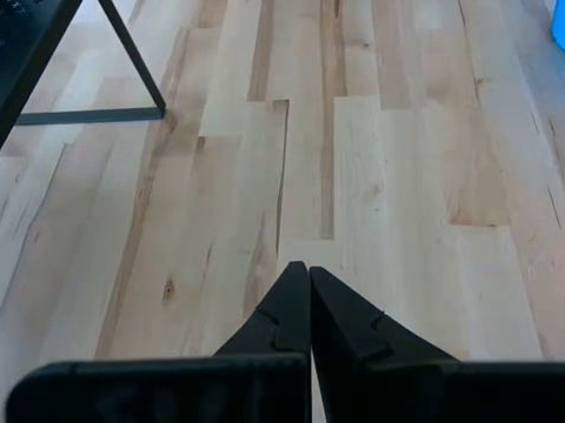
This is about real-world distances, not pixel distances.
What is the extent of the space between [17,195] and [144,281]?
17.3 cm

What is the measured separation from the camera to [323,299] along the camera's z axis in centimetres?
8.2

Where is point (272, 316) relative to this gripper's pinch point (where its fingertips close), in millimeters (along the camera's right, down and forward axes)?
(-11, 0, -37)

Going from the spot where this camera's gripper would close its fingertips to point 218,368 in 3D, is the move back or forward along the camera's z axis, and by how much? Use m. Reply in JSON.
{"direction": "back", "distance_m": 0.074}

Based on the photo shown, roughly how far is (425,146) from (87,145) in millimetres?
328

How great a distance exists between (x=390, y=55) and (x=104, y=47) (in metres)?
0.341

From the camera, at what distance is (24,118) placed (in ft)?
1.366

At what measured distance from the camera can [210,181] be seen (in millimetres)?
343

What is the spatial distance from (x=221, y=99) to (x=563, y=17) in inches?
12.94

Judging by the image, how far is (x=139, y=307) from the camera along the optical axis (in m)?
0.291

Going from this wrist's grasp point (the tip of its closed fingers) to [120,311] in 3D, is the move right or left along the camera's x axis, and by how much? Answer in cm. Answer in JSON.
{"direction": "left", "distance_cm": 13.4}

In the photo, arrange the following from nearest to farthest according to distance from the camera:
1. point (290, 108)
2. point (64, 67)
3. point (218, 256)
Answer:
1. point (218, 256)
2. point (290, 108)
3. point (64, 67)

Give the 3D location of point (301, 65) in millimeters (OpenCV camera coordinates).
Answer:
(20, -156, 406)

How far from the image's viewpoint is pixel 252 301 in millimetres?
283

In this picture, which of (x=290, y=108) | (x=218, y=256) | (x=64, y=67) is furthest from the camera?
(x=64, y=67)

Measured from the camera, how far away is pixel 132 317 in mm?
287

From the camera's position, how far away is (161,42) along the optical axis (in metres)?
0.457

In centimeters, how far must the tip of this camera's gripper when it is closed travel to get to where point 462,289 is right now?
20.2

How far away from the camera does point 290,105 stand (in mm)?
378

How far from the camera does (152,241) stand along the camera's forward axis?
319 mm

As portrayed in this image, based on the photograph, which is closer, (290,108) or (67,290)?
(67,290)

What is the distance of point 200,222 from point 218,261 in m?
0.041

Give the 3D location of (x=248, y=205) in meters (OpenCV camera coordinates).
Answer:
(-0.029, -0.005, 0.326)

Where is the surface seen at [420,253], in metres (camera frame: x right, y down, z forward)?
(0.104, 0.031, 0.287)

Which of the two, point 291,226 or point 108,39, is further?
point 108,39

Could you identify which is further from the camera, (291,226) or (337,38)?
(337,38)

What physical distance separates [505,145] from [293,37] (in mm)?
251
